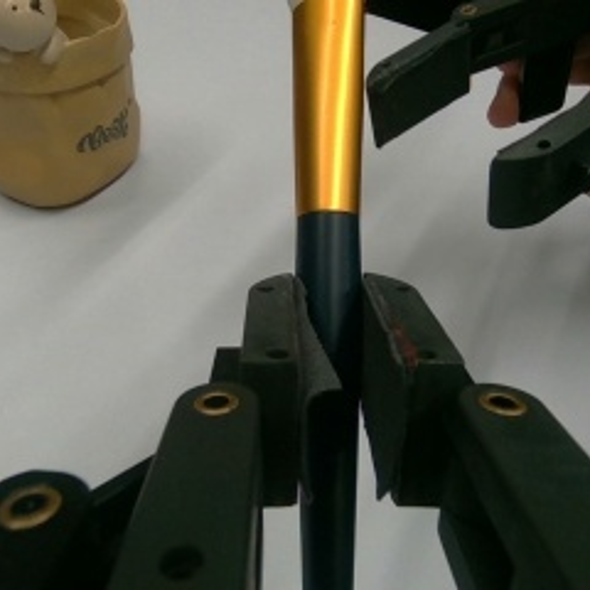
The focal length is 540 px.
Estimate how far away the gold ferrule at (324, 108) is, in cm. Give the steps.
Real size: about 1.1 cm
Edges: (296, 108), (360, 108)
Size in pixels = 360 - 296 = 64 px
Depth = focal length * real size / size in pixels = 540 * 1.1 / 64 = 9.3 cm
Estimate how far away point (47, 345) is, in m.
0.214
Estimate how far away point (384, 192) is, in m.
0.303
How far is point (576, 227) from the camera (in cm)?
30.4
